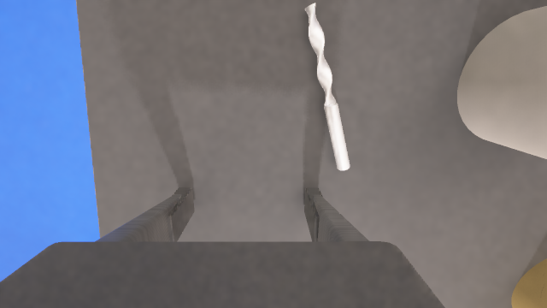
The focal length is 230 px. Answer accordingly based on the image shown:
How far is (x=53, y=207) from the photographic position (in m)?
1.26

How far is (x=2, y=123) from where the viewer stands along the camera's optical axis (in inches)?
43.82

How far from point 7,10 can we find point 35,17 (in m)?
0.11

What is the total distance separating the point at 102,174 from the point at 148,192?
29 mm

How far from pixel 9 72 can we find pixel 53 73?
19.5cm

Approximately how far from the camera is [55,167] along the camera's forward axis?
1182mm

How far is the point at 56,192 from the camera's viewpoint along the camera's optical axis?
123.0 cm

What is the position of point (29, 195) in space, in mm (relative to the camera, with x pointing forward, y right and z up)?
(1237, -1292, -219)

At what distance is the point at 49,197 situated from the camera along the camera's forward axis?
1.24 meters

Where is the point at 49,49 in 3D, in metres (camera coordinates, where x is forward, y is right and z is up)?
(1.004, -0.961, 0.450)

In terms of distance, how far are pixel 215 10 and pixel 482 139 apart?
0.538ft

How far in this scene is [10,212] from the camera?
127.3cm

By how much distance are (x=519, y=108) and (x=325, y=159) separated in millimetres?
86

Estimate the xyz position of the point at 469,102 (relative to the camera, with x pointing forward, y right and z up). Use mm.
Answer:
(121, 101, 27)

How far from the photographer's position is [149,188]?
0.490 ft

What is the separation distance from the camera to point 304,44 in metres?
0.12

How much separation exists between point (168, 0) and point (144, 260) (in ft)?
0.39

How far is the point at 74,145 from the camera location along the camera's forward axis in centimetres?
114.4
